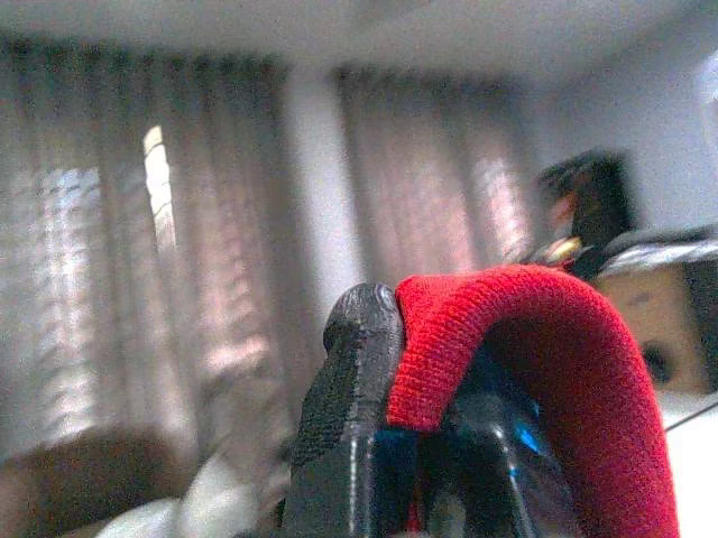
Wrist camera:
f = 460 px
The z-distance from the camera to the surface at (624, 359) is 7 centimeters.
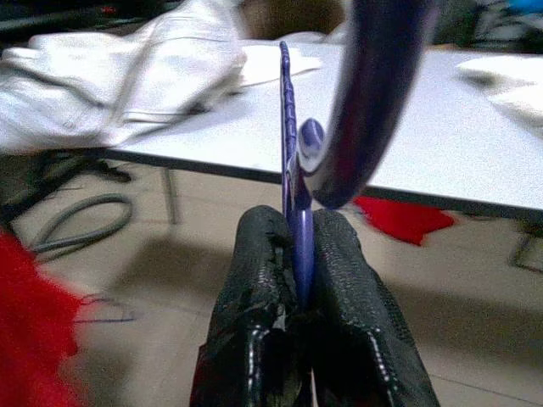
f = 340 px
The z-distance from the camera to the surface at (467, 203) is 31 centimeters.
